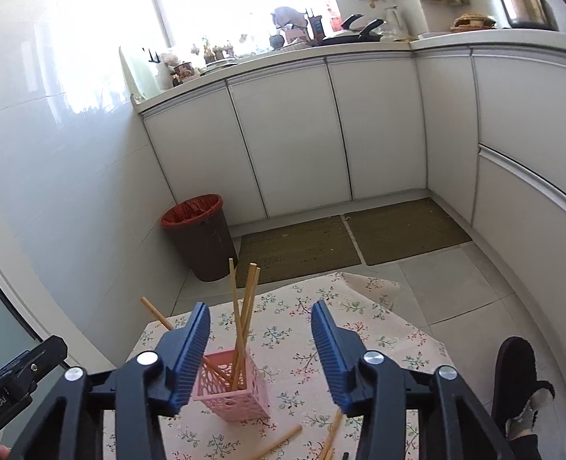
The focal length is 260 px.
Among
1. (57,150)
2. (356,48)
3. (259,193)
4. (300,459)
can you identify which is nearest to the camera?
(300,459)

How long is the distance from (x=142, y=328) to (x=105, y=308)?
0.597 feet

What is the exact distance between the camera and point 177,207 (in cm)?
103.2

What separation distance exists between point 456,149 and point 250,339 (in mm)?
939

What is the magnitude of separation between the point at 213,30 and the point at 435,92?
1.302 meters

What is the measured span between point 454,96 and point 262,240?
1.019 meters

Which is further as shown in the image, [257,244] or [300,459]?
[257,244]

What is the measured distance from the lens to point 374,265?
2.947ft

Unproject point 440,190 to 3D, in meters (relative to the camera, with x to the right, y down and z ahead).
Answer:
(0.708, -0.186, 1.004)

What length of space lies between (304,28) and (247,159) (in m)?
0.838

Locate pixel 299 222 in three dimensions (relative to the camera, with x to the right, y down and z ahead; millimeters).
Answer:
(79, -37, 1242)

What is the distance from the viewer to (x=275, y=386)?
346mm

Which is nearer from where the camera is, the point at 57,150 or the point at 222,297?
the point at 57,150

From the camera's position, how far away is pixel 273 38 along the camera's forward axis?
123.4 cm

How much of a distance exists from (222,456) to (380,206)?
1189 mm

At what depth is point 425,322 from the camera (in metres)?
0.637

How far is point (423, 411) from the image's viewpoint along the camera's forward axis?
0.207 ft

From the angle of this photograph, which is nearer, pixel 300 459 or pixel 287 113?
pixel 300 459

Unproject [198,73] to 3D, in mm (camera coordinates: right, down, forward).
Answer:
(-466, -924, 1261)

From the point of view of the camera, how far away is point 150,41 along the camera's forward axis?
1022mm

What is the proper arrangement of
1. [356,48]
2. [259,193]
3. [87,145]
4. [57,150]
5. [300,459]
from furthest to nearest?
[259,193], [356,48], [87,145], [57,150], [300,459]

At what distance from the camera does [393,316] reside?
409mm

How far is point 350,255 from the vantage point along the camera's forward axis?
38.45 inches
